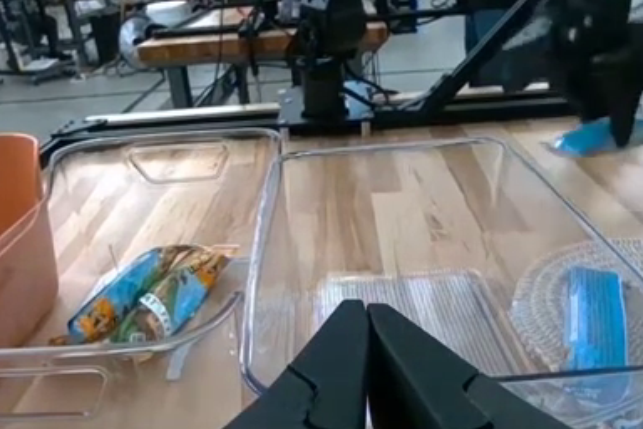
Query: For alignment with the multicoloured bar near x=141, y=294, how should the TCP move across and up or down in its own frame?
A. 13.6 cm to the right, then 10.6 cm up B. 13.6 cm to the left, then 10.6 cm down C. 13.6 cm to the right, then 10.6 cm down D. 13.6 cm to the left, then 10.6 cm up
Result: B.
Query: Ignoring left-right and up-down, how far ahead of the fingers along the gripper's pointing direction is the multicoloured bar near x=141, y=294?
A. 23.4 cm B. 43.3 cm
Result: A.
